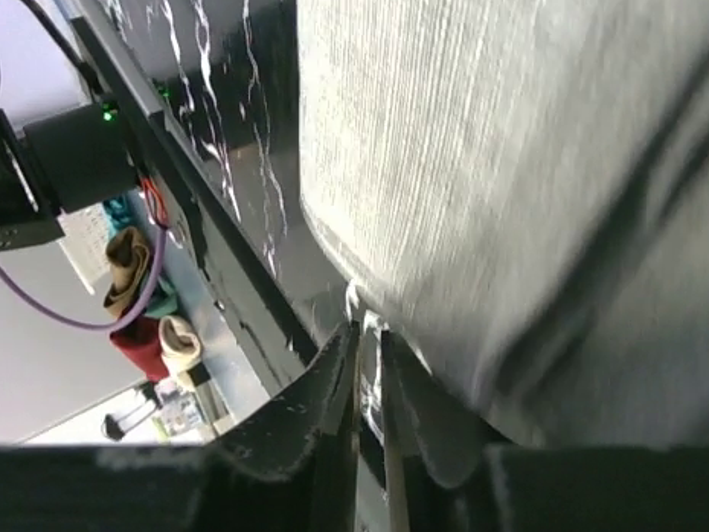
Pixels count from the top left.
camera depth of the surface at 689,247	0.074 m
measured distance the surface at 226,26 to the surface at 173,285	0.549 m
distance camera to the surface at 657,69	0.067 m
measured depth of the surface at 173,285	0.699 m
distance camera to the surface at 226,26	0.186 m
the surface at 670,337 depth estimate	0.084 m
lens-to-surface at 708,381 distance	0.081 m
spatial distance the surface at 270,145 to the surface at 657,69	0.146 m
